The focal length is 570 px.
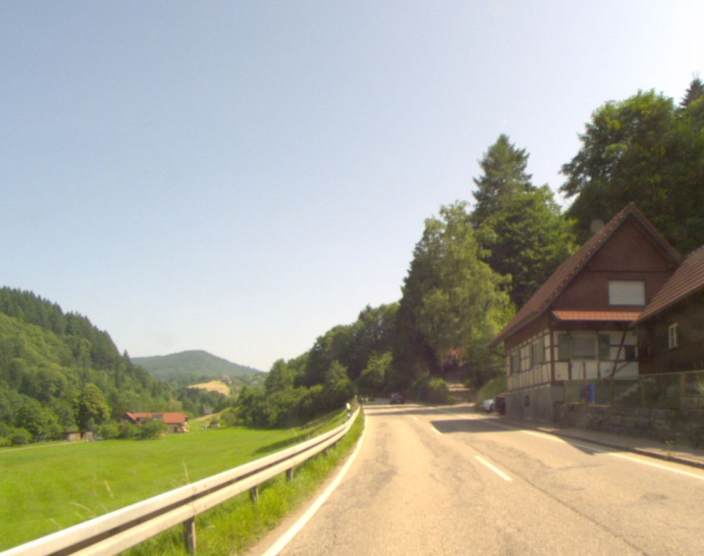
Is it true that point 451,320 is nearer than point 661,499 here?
No

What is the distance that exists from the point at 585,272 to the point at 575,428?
694cm

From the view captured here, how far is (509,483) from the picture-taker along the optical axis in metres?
9.47

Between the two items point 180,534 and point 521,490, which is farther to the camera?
point 521,490

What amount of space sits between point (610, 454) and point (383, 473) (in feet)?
18.6

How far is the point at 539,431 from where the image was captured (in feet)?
64.4

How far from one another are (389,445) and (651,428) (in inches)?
327

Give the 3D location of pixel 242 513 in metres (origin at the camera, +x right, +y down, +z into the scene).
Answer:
(-1.30, 2.86, 6.88)

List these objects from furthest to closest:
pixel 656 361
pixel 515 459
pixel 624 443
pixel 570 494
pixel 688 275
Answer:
pixel 656 361, pixel 688 275, pixel 624 443, pixel 515 459, pixel 570 494

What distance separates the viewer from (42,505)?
58.8 metres

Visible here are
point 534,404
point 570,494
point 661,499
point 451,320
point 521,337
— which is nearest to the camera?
point 661,499

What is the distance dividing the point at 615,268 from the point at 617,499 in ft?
55.4

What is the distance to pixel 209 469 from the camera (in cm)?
6961

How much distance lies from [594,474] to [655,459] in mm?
2064

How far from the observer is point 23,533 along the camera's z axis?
42.8 m

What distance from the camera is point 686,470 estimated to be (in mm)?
9585

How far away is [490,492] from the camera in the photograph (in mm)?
8867

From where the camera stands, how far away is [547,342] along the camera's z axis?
2252cm

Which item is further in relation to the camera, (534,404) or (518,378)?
(518,378)

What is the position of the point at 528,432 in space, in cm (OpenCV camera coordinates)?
(655, 553, 1955)

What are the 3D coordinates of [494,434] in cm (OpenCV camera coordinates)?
(529, 560, 1968)

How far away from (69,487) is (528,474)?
74.2 metres

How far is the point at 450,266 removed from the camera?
68.0 m
